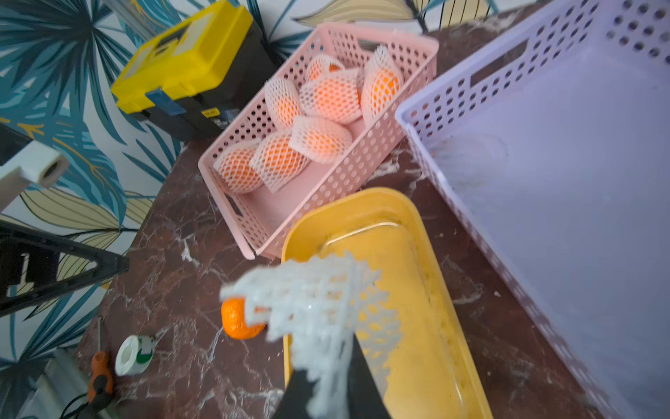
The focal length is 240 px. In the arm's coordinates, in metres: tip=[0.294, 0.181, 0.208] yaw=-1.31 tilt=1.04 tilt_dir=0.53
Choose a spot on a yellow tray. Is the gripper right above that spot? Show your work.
Yellow tray: pixel (371, 224)
Spot straight below the gripper: (405, 348)
Offset right in the image ≈ -0.023 m
Offset up in the image ≈ 0.135 m
Image right, in the arm's axes = (cos(yaw), sin(yaw)) = (cos(-1.31), sin(-1.31)) = (0.258, -0.966)
Image up, in the arm's axes = (-sin(yaw), cos(yaw)) = (0.966, 0.258)
Move = offset right × image right + offset up × image up = -0.023 × (0.258, -0.966) + 0.135 × (0.966, 0.258) = (0.124, 0.057) m
Goal = tip + move = (0.294, 0.181) + (0.124, 0.057) = (0.418, 0.238) m
Length of the move = √(0.124² + 0.057²) = 0.136 m
Lined up (within 0.02 m)? 0.136 ≥ 0.02, so no
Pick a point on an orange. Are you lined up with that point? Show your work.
Orange: pixel (236, 328)
Spot straight below the gripper: (405, 348)
Offset right in the image ≈ -0.195 m
Offset up in the image ≈ 0.019 m
Image right, in the arm's axes = (cos(yaw), sin(yaw)) = (cos(-1.31), sin(-1.31)) = (0.258, -0.966)
Image up, in the arm's axes = (-sin(yaw), cos(yaw)) = (0.966, 0.258)
Move = offset right × image right + offset up × image up = -0.195 × (0.258, -0.966) + 0.019 × (0.966, 0.258) = (-0.032, 0.193) m
Goal = tip + move = (0.294, 0.181) + (-0.032, 0.193) = (0.262, 0.374) m
Length of the move = √((-0.032)² + 0.193²) = 0.196 m
Lined up (within 0.02 m)? 0.196 ≥ 0.02, so no
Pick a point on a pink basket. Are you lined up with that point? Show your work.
Pink basket: pixel (261, 214)
Spot straight below the gripper: (405, 348)
Offset right in the image ≈ -0.220 m
Offset up in the image ≈ 0.193 m
Image right, in the arm's axes = (cos(yaw), sin(yaw)) = (cos(-1.31), sin(-1.31)) = (0.258, -0.966)
Image up, in the arm's axes = (-sin(yaw), cos(yaw)) = (0.966, 0.258)
Move = offset right × image right + offset up × image up = -0.220 × (0.258, -0.966) + 0.193 × (0.966, 0.258) = (0.130, 0.262) m
Goal = tip + move = (0.294, 0.181) + (0.130, 0.262) = (0.424, 0.443) m
Length of the move = √(0.130² + 0.262²) = 0.292 m
Lined up (within 0.02 m)? 0.292 ≥ 0.02, so no
